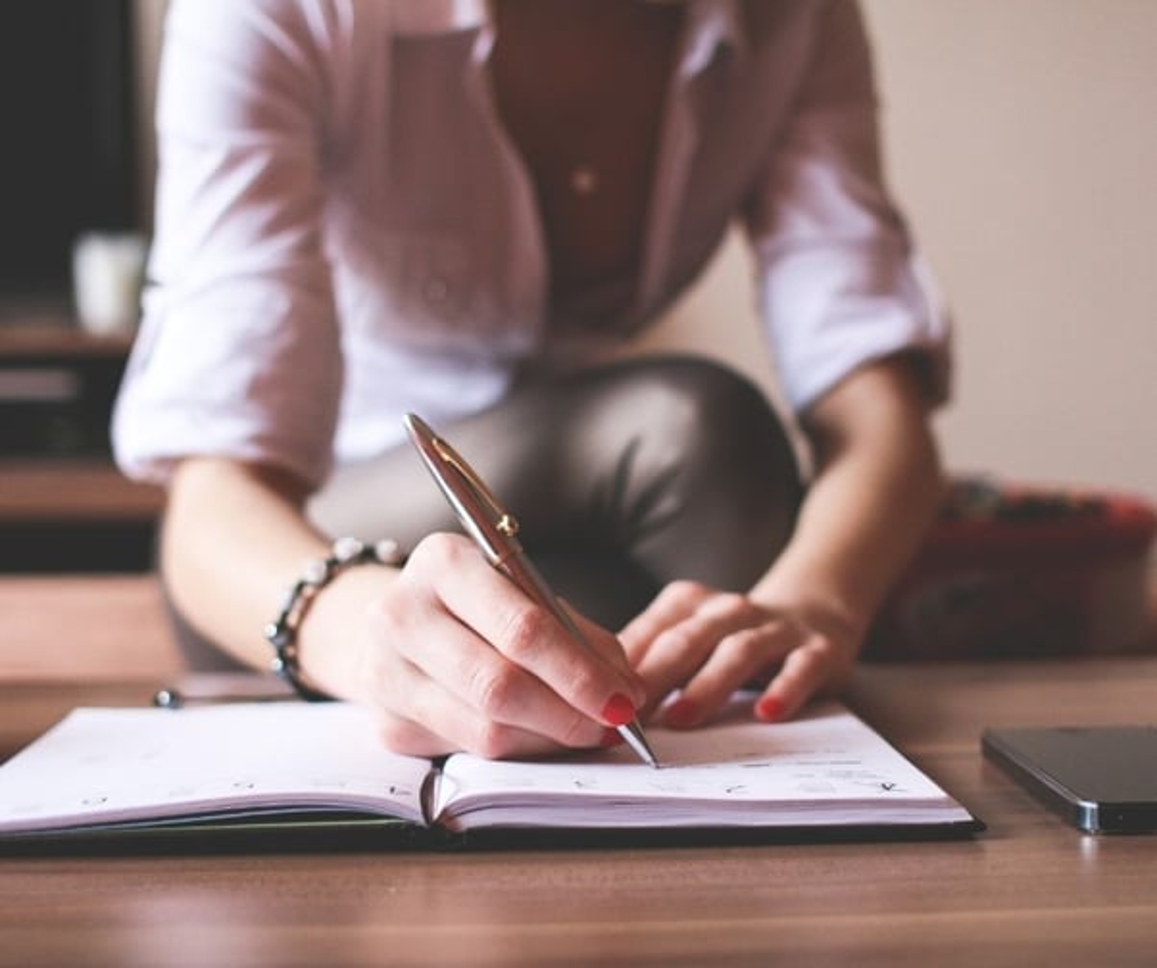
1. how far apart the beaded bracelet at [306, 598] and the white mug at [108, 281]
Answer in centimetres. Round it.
Just about 145 cm.
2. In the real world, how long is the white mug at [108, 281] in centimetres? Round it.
It measures roughly 10 cm.
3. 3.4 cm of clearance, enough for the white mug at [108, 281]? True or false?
False.
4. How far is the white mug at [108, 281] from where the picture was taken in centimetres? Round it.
214 cm or so.
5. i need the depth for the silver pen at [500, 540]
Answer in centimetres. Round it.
Maybe 64 cm.
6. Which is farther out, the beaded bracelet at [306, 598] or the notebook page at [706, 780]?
The beaded bracelet lies farther out.
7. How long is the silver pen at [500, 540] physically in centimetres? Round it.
I'd put the silver pen at [500, 540] at 12 cm.
